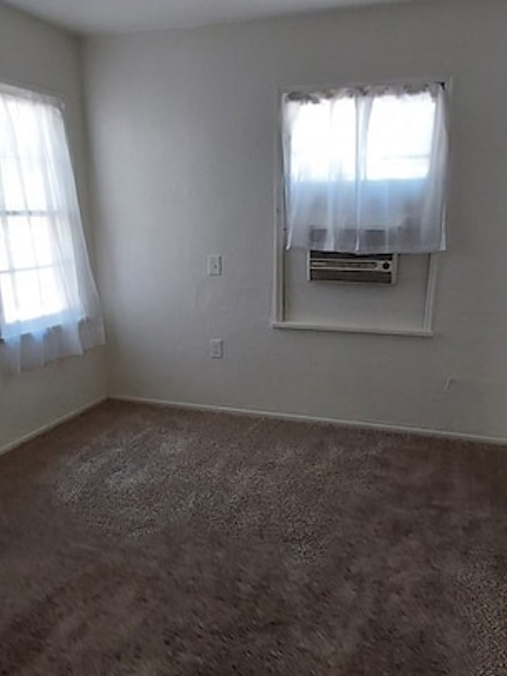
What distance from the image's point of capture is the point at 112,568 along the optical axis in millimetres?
2184

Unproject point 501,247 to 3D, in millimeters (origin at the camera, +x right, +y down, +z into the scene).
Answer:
(1395, -476, 3284)

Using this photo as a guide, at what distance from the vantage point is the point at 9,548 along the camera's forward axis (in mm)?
2326

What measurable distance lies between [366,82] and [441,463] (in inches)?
85.6

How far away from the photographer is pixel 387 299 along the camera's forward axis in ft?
11.6

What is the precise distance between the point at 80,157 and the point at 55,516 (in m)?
2.43

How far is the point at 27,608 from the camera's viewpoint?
76.4 inches

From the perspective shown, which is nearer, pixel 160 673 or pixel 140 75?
pixel 160 673

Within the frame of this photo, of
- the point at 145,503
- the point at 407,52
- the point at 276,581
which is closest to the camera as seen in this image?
the point at 276,581

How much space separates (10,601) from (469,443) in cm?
268

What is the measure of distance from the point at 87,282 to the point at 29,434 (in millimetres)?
1064

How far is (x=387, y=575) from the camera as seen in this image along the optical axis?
213 cm

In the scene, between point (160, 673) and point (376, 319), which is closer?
point (160, 673)

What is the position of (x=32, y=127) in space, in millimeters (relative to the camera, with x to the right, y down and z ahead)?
(-1277, -1175, 3440)

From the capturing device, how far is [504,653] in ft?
5.60

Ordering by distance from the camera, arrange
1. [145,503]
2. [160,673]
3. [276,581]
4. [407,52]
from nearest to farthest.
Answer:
1. [160,673]
2. [276,581]
3. [145,503]
4. [407,52]

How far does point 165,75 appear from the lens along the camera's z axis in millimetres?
3744

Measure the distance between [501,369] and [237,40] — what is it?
2.49 metres

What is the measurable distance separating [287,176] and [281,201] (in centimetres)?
16

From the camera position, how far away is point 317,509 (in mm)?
2644

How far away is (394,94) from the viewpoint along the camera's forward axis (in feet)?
10.9

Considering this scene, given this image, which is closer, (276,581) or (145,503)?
(276,581)

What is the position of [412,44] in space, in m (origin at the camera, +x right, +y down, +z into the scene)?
(0.86, -1.54, 3.27)
